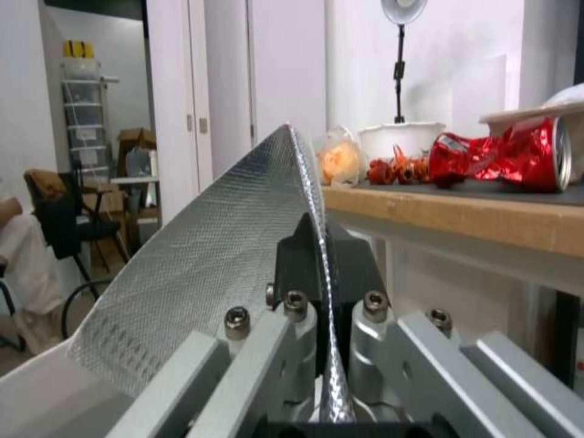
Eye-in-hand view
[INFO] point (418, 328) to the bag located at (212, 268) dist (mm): 119
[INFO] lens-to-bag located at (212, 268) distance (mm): 167
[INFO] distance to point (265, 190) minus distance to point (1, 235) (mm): -1249
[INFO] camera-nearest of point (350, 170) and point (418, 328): point (418, 328)
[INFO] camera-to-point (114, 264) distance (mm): 2880
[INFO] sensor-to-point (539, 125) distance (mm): 271
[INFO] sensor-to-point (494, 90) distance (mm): 800
